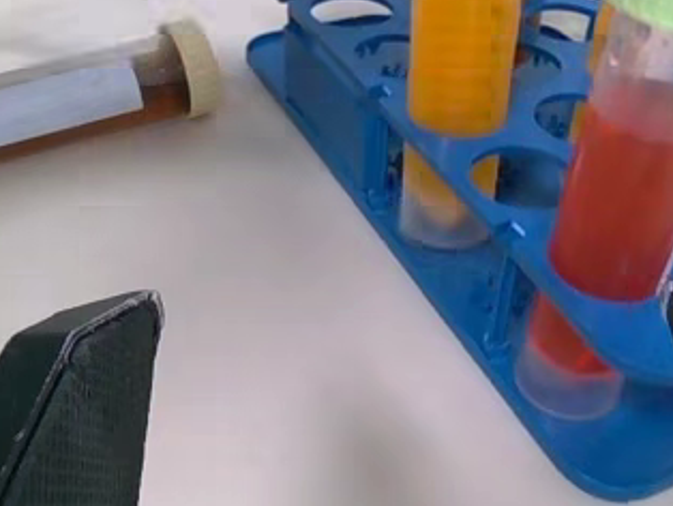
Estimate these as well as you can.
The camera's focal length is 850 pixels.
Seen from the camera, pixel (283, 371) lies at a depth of 22.1 centimetres.
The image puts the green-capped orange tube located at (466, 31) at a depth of 21.4 centimetres.
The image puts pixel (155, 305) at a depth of 9.8 centimetres.
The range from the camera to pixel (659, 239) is 17.4 centimetres.
